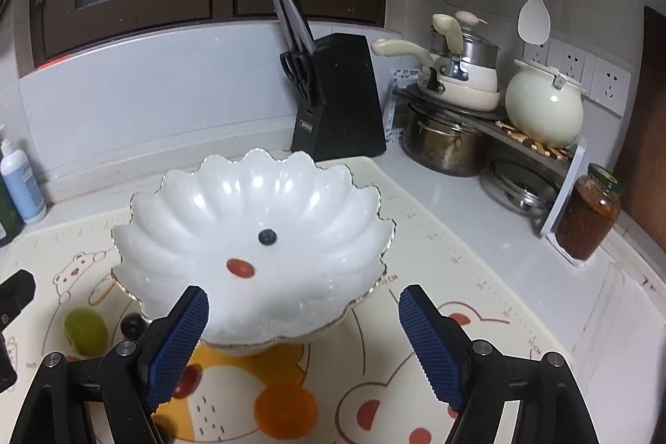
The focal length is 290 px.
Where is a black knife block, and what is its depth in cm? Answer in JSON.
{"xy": [339, 123], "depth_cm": 46.5}
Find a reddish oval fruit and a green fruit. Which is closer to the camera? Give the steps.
Reddish oval fruit: at (240, 268), depth ≈ 29.0 cm
Green fruit: at (85, 328), depth ≈ 18.7 cm
Depths: 18.7 < 29.0
Closer: green fruit
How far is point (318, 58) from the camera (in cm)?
38.3
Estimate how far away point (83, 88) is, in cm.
34.5
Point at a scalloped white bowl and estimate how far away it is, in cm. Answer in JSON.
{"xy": [204, 218], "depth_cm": 35.9}
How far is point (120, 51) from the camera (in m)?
0.344
